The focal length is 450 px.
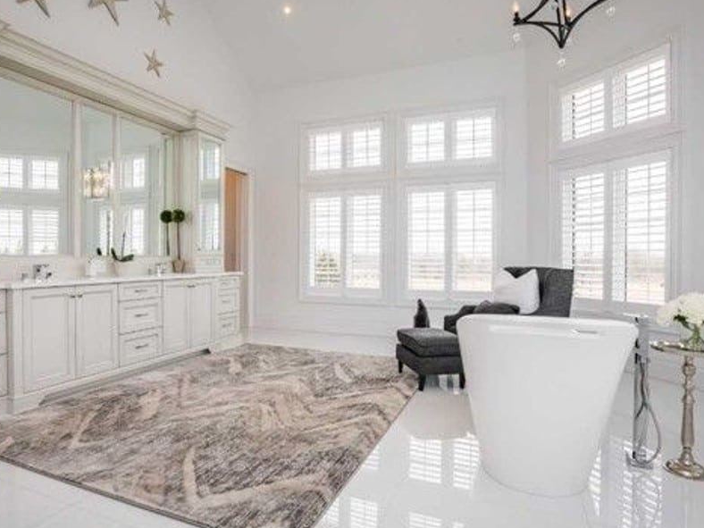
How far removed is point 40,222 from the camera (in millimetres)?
3861

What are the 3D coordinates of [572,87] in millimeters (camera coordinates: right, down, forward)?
(2457, -1988, 5146)

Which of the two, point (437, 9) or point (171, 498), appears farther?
point (437, 9)

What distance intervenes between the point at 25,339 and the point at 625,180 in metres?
5.48

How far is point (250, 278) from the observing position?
7015 millimetres

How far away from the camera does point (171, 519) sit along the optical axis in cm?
189

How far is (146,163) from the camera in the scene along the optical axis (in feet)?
16.2

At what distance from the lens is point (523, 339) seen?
2.13m

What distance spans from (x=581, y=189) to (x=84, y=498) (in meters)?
5.20

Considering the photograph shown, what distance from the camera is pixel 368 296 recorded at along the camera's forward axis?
648 cm

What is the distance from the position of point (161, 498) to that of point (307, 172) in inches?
213

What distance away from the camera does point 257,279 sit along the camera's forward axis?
7087 mm

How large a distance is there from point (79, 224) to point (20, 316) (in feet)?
4.48

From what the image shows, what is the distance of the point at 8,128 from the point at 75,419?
8.22 feet

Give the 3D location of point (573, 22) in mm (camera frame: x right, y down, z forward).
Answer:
(1363, -1498, 2840)

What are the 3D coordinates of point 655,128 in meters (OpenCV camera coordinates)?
(2.81, -1.26, 4.31)

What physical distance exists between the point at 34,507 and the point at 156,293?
2.61m

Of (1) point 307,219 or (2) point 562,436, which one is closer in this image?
(2) point 562,436

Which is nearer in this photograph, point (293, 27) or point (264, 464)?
point (264, 464)

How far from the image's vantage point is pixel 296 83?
682cm

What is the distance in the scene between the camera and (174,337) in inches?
181

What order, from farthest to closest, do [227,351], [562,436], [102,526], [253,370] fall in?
[227,351], [253,370], [562,436], [102,526]

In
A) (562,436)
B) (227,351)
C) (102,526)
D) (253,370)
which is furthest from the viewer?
(227,351)
